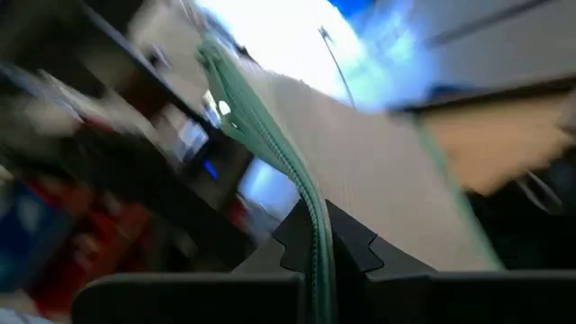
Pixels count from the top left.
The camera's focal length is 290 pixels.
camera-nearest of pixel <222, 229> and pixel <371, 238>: pixel <371, 238>
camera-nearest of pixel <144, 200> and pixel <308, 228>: pixel <308, 228>
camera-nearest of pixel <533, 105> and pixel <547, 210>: pixel <547, 210>
